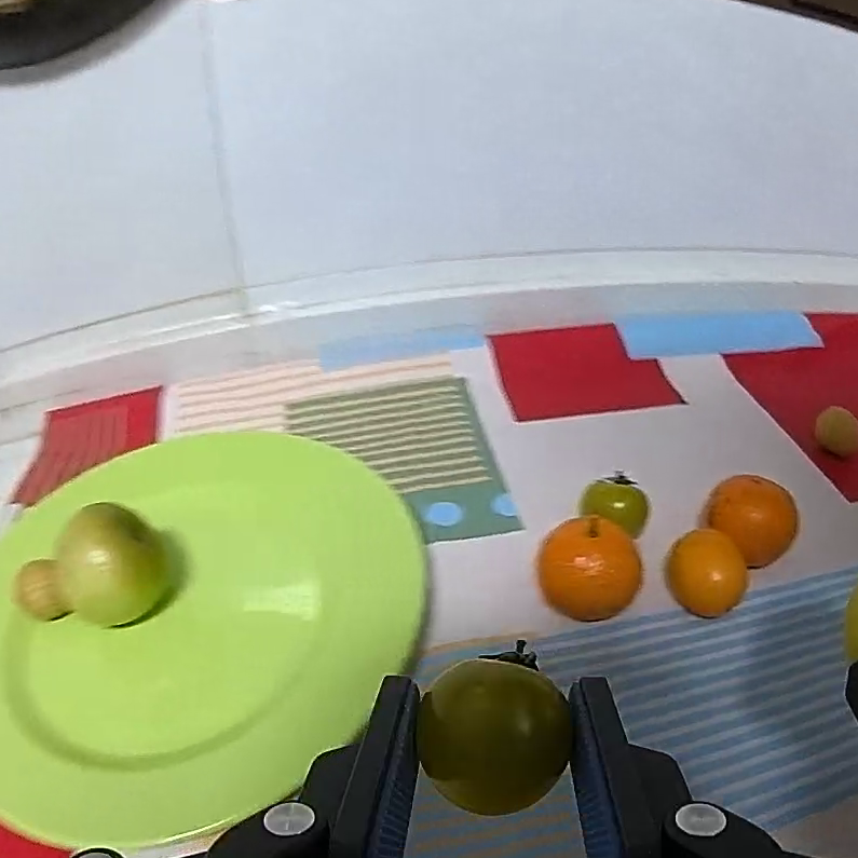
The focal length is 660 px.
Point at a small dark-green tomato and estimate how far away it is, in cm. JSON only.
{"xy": [495, 735], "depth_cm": 10.9}
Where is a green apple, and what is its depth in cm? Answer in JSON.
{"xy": [112, 564], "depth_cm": 22.5}
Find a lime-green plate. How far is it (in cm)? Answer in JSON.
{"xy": [242, 658], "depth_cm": 23.7}
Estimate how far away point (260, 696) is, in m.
0.22
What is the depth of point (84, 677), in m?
0.23
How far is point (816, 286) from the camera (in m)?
0.45
